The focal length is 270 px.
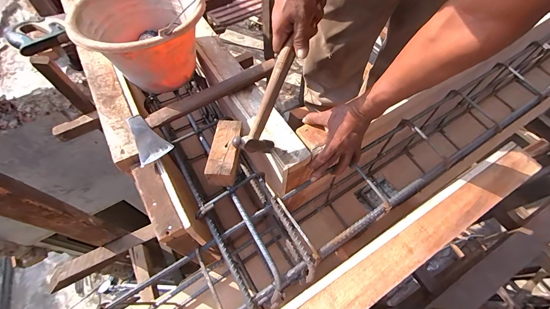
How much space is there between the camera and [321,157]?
0.518 meters

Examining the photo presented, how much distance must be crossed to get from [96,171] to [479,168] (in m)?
1.933

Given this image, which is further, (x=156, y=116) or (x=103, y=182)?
(x=103, y=182)

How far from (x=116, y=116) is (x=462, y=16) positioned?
0.585 meters

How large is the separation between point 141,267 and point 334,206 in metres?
0.624

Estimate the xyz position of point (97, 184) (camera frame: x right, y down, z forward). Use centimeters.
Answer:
(-117.8, 20.0, 178.0)

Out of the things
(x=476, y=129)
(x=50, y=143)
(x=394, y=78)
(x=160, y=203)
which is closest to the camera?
(x=394, y=78)

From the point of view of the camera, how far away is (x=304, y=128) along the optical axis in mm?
547

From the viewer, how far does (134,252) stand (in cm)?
82.2

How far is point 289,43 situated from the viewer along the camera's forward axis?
42.5 centimetres

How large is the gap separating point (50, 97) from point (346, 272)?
1427 mm

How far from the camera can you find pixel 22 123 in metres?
1.216

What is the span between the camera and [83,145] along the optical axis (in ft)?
4.794

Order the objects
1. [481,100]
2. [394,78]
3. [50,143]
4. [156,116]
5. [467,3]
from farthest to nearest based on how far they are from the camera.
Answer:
[50,143], [481,100], [156,116], [394,78], [467,3]

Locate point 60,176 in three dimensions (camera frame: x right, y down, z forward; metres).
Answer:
(-1.239, 0.126, 1.549)

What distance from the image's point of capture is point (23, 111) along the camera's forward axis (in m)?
1.173

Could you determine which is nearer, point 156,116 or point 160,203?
point 160,203

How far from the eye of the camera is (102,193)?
1.851 meters

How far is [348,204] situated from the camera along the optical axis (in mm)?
896

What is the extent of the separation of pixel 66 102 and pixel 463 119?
169.7 centimetres

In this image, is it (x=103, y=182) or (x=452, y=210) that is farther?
(x=103, y=182)

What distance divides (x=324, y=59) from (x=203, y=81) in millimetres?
299

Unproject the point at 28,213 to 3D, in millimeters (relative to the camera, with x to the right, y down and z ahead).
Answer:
(-506, 121, 551)
